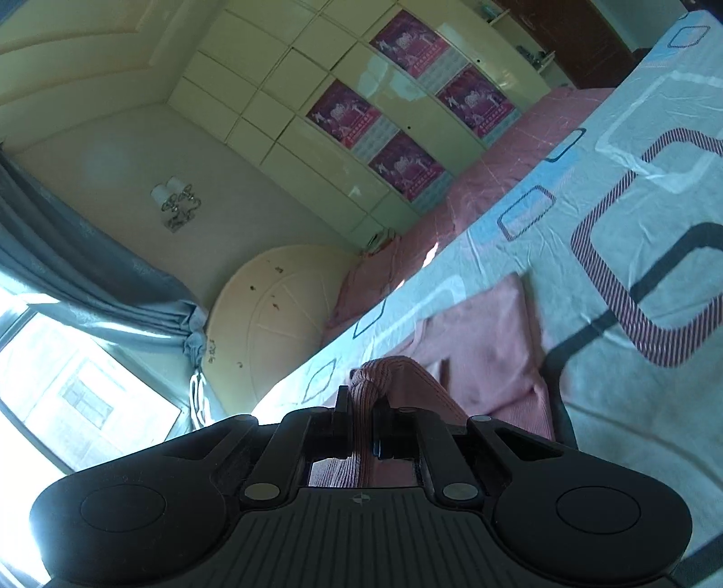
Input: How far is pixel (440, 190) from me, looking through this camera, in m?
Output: 2.440 m
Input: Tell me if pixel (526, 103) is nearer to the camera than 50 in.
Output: no
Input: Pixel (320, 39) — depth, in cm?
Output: 183.7 cm
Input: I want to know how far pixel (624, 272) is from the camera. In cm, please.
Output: 26.1 cm
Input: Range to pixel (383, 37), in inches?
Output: 70.8 in
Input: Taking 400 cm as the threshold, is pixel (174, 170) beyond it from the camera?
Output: no
